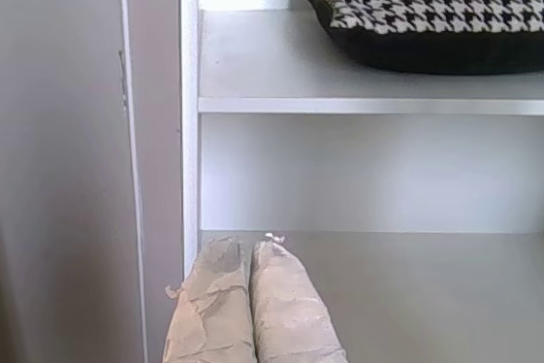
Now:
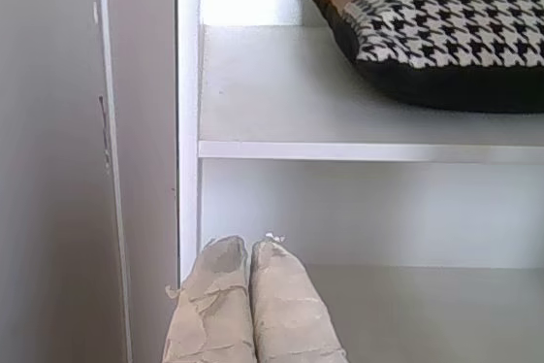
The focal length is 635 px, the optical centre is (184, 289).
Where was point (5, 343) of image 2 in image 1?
[36, 268]
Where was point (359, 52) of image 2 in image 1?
[332, 21]
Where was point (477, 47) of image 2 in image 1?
[431, 15]
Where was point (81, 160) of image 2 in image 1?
[103, 105]
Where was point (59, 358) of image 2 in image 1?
[81, 281]
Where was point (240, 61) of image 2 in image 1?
[233, 38]
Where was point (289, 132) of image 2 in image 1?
[274, 92]
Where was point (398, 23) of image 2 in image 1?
out of view
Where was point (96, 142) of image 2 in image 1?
[114, 89]
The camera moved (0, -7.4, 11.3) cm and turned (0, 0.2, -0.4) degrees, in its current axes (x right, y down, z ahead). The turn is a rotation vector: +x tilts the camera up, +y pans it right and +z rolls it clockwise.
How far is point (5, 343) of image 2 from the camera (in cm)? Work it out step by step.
In image 1: (36, 268)
Lens distortion: small
Without the rotation = (36, 268) rotated by (0, -0.2, 0.4) degrees = (34, 267)
Shift in y = 267 - 343 = -76 px
Pixels from centre = 267 - 289 = -22 px
Depth = (focal length * move down - pixels from centre * move ahead) / shift = (635 * (-7.4) - (-22) * 11.3) / (-76) = (-4699 - (-248.6)) / (-76) = -4450.4 / (-76) = 58.6 cm
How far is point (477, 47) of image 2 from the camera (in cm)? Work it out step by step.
In image 1: (431, 15)
Lens distortion: small
Without the rotation = (431, 15) rotated by (0, -0.2, 0.4) degrees = (430, 17)
Shift in x = 430 - 477 = -47 px
Pixels from centre = 430 - 184 = 246 px
Depth = (focal length * move right - pixels from centre * move ahead) / shift = (635 * 0 - 246 * 11.3) / (-47) = (0 - 2779.8) / (-47) = -2779.8 / (-47) = 59.1 cm
